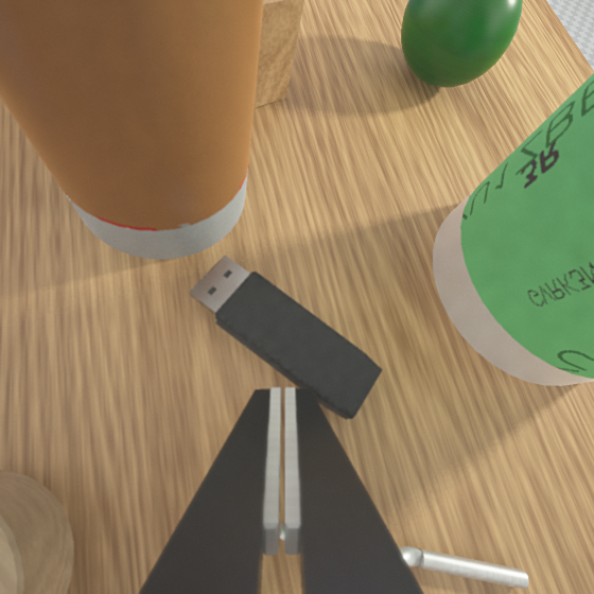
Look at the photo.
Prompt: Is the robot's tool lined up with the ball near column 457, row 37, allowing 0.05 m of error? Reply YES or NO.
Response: NO

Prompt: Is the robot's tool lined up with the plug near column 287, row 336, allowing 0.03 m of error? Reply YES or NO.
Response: YES

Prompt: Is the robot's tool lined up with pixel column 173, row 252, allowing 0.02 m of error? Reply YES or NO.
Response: NO

